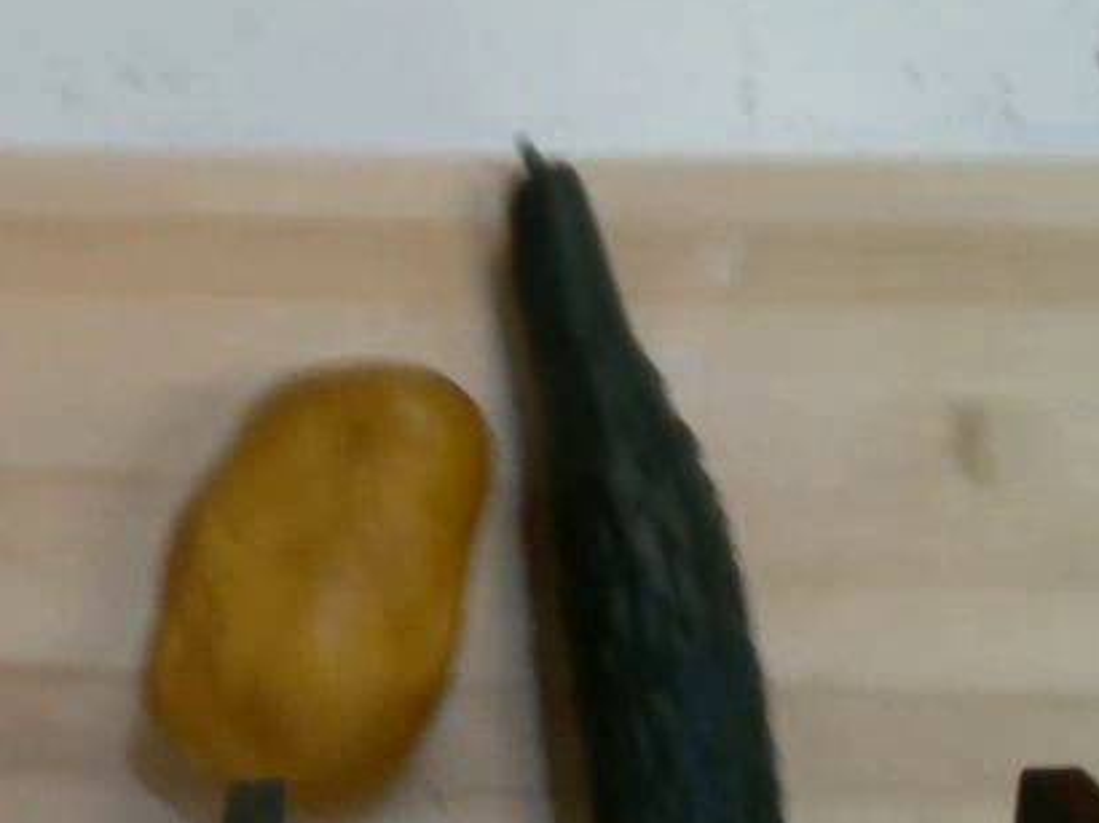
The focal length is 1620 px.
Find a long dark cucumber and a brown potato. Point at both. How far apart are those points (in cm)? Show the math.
Long dark cucumber: at (663, 709), depth ≈ 29.5 cm
Brown potato: at (317, 580), depth ≈ 29.0 cm
Gap in the image plane ≈ 6.7 cm
Depth gap = 29.5 - 29.0 = 0.5 cm
Total distance = √(gap in the image plane² + depth gap²) = √(6.7² + 0.5²) = 6.7 cm
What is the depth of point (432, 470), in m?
0.305
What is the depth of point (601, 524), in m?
0.316
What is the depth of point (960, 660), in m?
0.336
